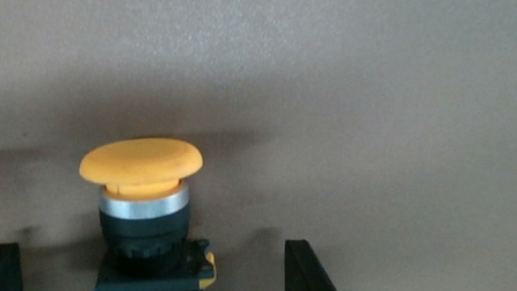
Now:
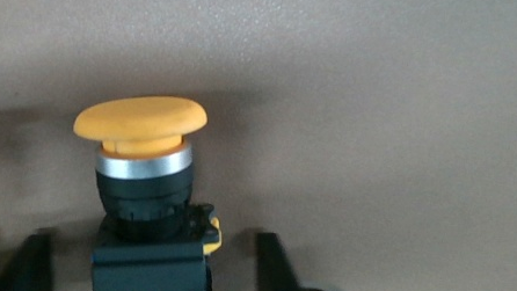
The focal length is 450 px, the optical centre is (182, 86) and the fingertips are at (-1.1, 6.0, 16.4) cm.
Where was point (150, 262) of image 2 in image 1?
out of view
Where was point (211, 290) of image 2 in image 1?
out of view
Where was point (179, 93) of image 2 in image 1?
[176, 130]
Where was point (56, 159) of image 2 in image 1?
[62, 195]
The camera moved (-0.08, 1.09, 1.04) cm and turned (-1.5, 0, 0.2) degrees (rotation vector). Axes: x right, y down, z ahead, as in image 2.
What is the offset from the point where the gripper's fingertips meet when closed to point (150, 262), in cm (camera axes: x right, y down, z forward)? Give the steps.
Same point in image 1: out of view, so can't triangulate
Depth ≈ 13.2 cm
Right of the camera = (x − centre x) × depth ÷ focal length = (150 − 182) × 13.2 ÷ 450 = -0.9 cm
Down from the camera = (y − centre y) × depth ÷ focal length = (262 − 86) × 13.2 ÷ 450 = 5.2 cm
Offset = (right, down, depth) − fingertips = (-0.9, 5.2, 13.2) − (-1.1, 6.0, 16.4) = (0.2, -0.8, -3.2) cm
Is that point where the fingertips would close? maybe
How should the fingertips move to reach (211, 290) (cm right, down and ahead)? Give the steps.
Same point in image 1: out of view, so can't triangulate
Depth ≈ 14.7 cm
Right of the camera = (x − centre x) × depth ÷ focal length = (211 − 182) × 14.7 ÷ 450 = 0.9 cm
Down from the camera = (y − centre y) × depth ÷ focal length = (290 − 86) × 14.7 ÷ 450 = 6.7 cm
Offset = (right, down, depth) − fingertips = (0.9, 6.7, 14.7) − (-1.1, 6.0, 16.4) = (2.0, 0.7, -1.7) cm
Is that point where the fingertips would close? maybe
